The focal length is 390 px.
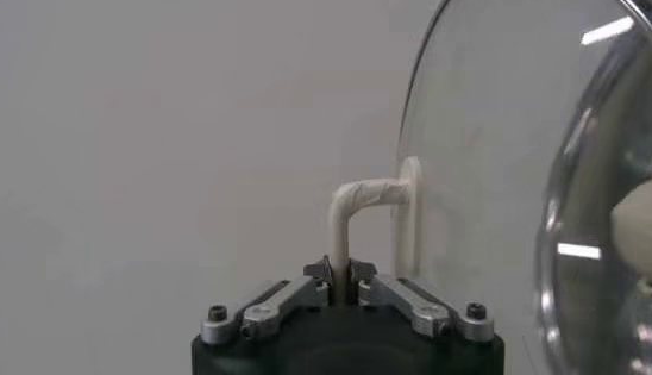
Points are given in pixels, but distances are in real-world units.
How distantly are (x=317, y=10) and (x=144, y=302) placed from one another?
0.494 meters

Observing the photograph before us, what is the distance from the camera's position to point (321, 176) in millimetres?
555

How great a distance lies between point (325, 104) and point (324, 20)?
0.120 meters

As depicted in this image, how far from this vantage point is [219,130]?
0.558 metres

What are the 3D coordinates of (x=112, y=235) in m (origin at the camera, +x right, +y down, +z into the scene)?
(-0.313, 0.070, 0.564)

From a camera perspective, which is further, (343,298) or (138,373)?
(138,373)

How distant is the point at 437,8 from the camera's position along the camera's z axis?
543mm

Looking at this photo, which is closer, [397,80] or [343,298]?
[343,298]

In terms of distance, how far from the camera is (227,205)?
562 mm

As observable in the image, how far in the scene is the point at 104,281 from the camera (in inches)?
22.35

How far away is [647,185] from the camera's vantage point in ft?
0.937

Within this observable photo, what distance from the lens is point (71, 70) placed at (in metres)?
0.550

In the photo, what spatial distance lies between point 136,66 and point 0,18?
0.207 m

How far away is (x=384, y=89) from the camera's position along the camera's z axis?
21.57 inches

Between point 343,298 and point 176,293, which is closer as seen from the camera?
point 343,298

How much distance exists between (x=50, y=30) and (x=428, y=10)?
545 millimetres

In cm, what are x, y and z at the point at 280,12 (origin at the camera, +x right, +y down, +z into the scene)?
(-6.6, -25.1, 55.3)

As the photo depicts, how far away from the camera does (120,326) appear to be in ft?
1.876

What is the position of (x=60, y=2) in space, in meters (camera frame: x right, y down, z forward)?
(-0.385, -0.267, 0.543)

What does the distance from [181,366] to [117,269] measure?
0.560ft

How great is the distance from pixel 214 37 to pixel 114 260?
356 millimetres
